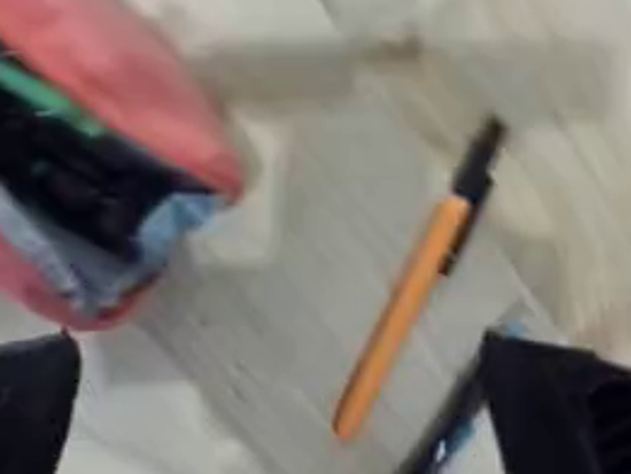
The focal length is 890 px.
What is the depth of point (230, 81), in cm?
34.0
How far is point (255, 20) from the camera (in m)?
0.34
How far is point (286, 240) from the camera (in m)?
0.36
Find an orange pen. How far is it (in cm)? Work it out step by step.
Pixel: (453, 216)
Edge pixels: (336, 433), (505, 128)
Size in pixels = √((505 − 336)² + (433 − 128)²) = 349 px
True size ≈ 14.1 cm
Distance from the camera = focal length × true size / size in pixels = 890 × 14.1 / 349 = 36.0 cm
